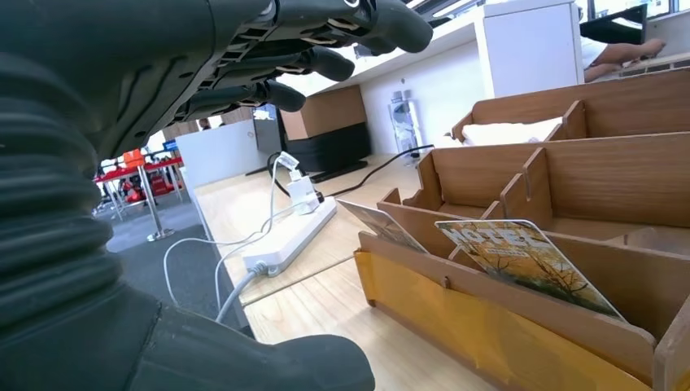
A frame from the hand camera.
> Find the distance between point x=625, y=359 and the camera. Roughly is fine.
around 0.12 m
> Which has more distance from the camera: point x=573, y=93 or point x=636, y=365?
point x=573, y=93
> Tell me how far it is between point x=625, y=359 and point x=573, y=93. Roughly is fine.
around 0.19 m
